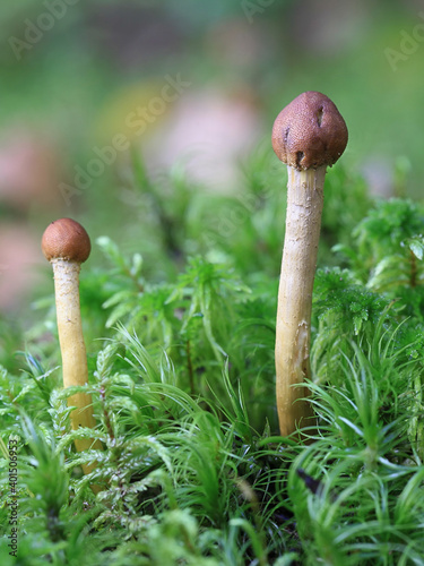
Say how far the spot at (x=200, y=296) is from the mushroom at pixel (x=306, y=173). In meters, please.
About 0.038 m apart.

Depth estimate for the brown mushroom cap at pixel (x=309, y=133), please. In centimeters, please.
It's about 10.5 cm away.

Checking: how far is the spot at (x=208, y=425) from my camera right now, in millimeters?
It's roughly 111 mm from the lens.

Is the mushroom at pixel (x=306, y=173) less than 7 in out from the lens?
Yes.

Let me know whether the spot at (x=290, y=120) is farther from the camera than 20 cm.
No.

